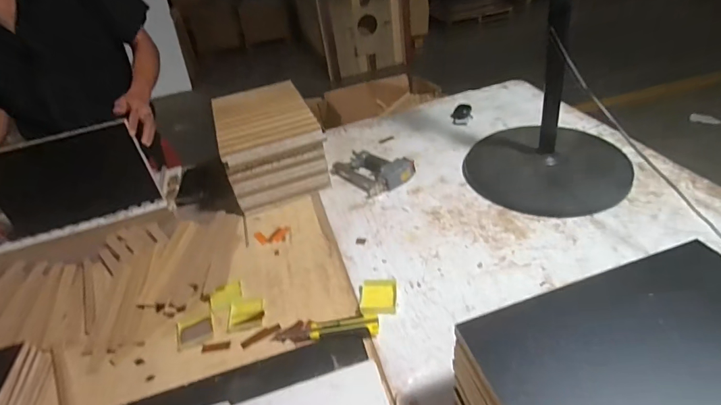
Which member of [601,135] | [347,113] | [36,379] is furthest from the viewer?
[347,113]

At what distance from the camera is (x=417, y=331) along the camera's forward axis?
68.6 cm

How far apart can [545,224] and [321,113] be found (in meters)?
1.637

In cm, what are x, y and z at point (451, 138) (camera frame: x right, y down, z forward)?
(26.0, -18.3, 114.9)

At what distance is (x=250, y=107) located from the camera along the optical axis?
3.414 ft

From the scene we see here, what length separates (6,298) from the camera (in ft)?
2.825

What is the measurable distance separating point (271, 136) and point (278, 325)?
16.99 inches

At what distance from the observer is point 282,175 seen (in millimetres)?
976

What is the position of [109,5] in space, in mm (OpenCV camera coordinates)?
(-710, -557, 1137)

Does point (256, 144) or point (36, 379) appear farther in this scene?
point (256, 144)

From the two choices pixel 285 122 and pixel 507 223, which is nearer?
pixel 507 223

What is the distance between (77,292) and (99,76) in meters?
0.678

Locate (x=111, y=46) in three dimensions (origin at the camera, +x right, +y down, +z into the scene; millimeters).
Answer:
(-733, -459, 1179)

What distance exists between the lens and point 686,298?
0.451 metres

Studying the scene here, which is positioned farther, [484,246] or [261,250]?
[261,250]

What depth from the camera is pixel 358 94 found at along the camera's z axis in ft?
7.643

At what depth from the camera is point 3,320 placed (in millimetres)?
812

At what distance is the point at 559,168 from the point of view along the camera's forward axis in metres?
0.933

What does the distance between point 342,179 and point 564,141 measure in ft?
1.867

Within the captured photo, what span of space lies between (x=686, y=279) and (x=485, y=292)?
0.310 m

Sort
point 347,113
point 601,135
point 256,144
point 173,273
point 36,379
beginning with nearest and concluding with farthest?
point 36,379 < point 173,273 < point 256,144 < point 601,135 < point 347,113

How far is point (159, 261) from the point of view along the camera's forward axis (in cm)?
86.1

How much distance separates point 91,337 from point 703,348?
941 millimetres
